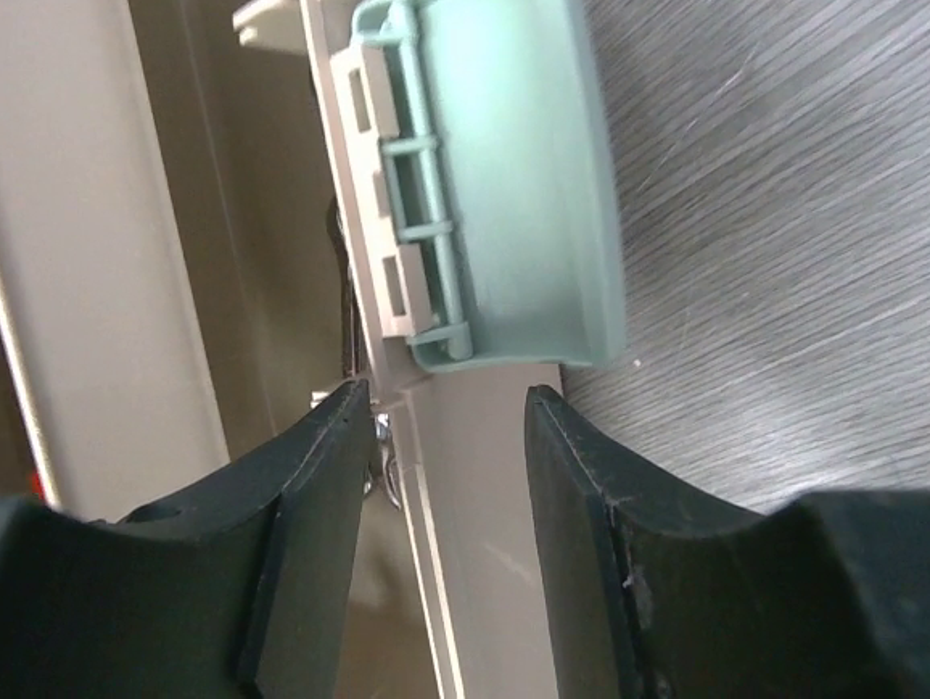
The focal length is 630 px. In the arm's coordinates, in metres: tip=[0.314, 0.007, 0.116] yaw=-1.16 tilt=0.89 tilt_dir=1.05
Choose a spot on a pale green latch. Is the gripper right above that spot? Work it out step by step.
Pale green latch: at (496, 168)
Spot straight below the gripper: (469, 385)
Gap right in the picture ≈ 0.005 m
Gap up in the picture ≈ 0.052 m
Picture right, in the arm's axes = (cos(yaw), sin(yaw)) = (cos(-1.16), sin(-1.16)) = (0.399, -0.917)
Picture up, in the arm's axes = (-sin(yaw), cos(yaw)) = (0.917, 0.399)
Move = gap right * picture right + gap up * picture up = 0.005 * (0.399, -0.917) + 0.052 * (0.917, 0.399) = (0.050, 0.016) m
Goal = tip + move = (0.314, 0.007) + (0.050, 0.016) = (0.364, 0.023) m
Distance to move = sqrt(0.050^2 + 0.016^2) = 0.052 m
Lined up (within 0.02 m)? 0.052 >= 0.02, so no
